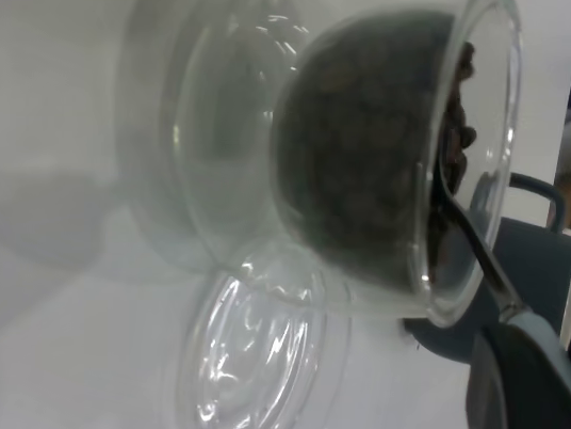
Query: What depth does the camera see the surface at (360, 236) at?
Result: 0.160 m
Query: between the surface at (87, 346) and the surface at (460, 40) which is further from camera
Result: the surface at (87, 346)
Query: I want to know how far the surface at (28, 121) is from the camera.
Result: 0.151 m
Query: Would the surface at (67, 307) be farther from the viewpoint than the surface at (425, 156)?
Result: yes
